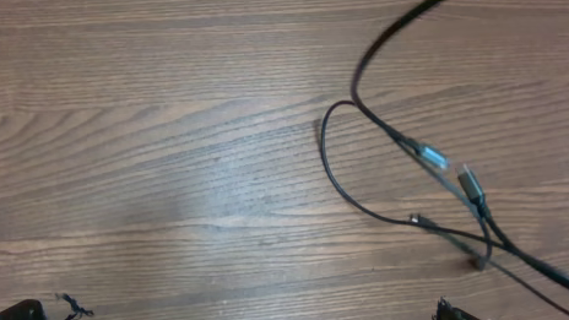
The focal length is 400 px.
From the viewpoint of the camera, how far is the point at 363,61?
0.458m

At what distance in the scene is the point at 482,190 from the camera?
46.5cm

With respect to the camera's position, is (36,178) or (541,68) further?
(541,68)

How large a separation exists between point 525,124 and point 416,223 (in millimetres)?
183

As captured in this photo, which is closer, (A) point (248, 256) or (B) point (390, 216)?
(A) point (248, 256)

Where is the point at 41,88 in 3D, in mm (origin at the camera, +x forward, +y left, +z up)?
(380, 244, 72)

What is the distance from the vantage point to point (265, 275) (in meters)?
0.399

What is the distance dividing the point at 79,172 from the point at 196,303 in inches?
6.86

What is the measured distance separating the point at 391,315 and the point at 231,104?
0.914 ft

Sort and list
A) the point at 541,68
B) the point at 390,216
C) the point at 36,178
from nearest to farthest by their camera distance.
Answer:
the point at 36,178, the point at 390,216, the point at 541,68

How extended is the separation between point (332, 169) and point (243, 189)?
0.099m

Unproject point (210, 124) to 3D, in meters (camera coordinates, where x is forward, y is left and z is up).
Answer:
(0.412, 0.078, 0.037)

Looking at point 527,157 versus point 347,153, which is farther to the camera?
point 527,157

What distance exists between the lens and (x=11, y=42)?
1.251ft

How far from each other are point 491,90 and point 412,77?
9.8cm

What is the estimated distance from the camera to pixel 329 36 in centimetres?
45.8

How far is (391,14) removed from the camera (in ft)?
1.573

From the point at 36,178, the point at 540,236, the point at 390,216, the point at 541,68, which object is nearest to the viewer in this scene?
the point at 36,178

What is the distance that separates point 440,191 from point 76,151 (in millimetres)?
388

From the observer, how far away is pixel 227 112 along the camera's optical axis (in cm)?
41.8

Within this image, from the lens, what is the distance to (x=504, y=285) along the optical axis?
0.455 m

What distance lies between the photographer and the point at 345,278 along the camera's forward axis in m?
0.417

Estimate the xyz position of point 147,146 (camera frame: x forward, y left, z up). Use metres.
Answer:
(0.394, 0.139, 0.014)
